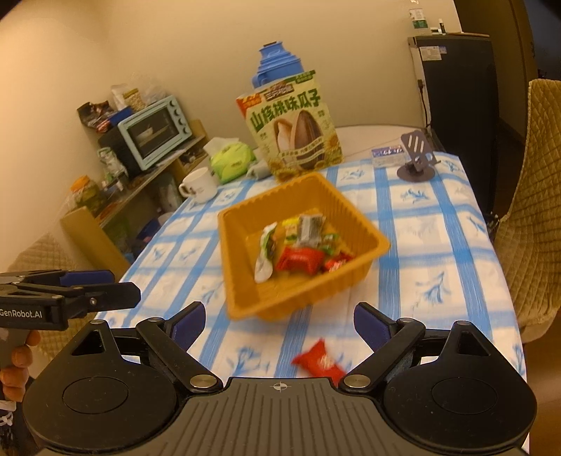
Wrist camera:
The small red-wrapped candy at column 304, row 259: how wide?
35 mm
closer to camera: the orange plastic tray at column 310, row 193 or the small red-wrapped candy at column 304, row 259?
The small red-wrapped candy
How much does the small red-wrapped candy at column 304, row 259 measure along its longest side?
65 mm
Does the width of the orange plastic tray at column 310, row 193 exceed 300 mm?
No
What is the direct line distance between the small red-wrapped candy at column 304, row 259 and the orange plastic tray at column 310, row 193?
180 mm
